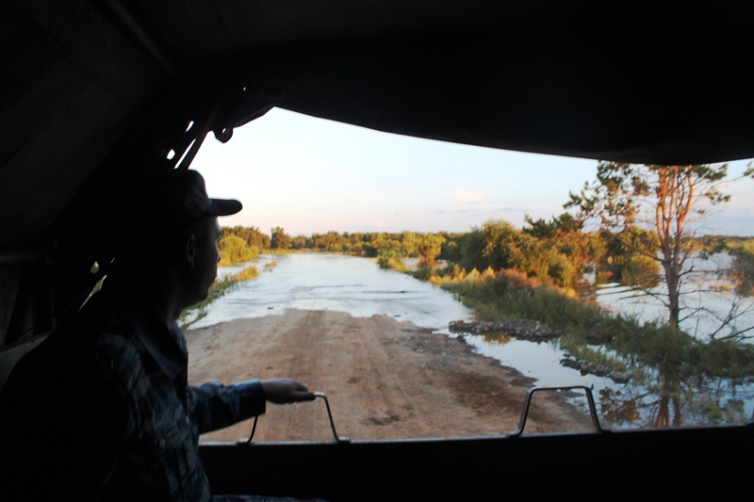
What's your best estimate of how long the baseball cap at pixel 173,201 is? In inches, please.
8.8
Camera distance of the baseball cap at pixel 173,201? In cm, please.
106.6
